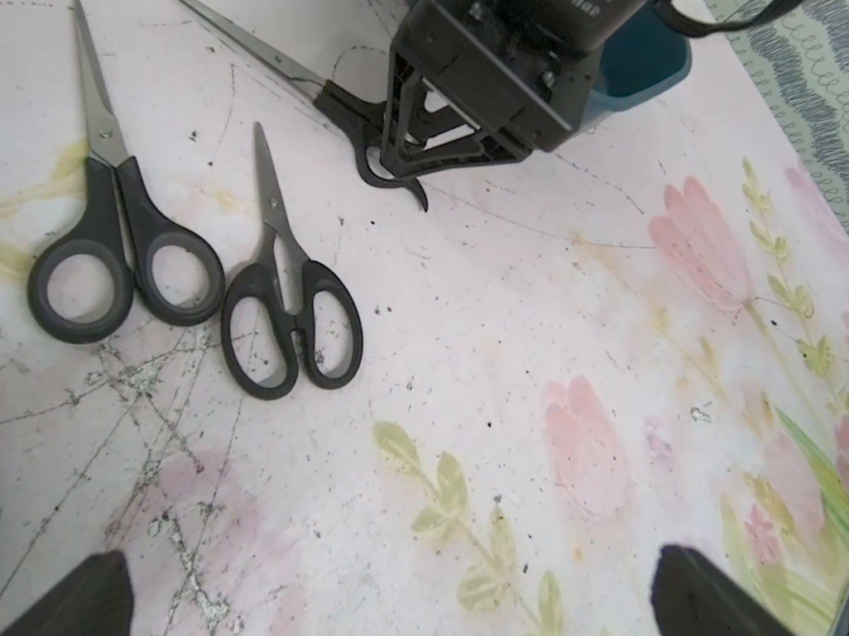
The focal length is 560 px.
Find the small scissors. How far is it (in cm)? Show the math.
Position in the image: (256, 283)
Edges: (254, 124), (298, 369)
Apparent size = sqrt((298 - 254)^2 + (369 - 124)^2) = 249 px
Actual size ≈ 10.7 cm
Depth = focal length * actual size / apparent size = 560 * 10.7 / 249 = 24.1 cm
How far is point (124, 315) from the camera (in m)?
0.193
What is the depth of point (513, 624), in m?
0.230
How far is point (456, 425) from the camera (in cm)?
25.1
